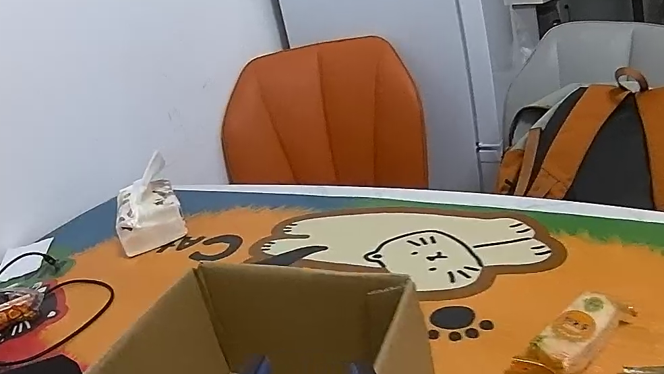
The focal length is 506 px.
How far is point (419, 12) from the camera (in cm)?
106.4
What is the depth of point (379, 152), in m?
1.15
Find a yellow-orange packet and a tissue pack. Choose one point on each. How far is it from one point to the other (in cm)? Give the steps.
Yellow-orange packet: pixel (579, 332), depth: about 30.8 cm
Tissue pack: pixel (148, 221), depth: about 63.2 cm
Offset in the image plane: about 40.4 cm
Depth offset = 63.2 - 30.8 = 32.4 cm
Total distance = sqrt(offset in the image plane^2 + depth offset^2) = sqrt(40.4^2 + 32.4^2) = 51.8 cm
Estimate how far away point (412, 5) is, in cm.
106.4
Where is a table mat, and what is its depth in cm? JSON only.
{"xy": [629, 275], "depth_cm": 38.2}
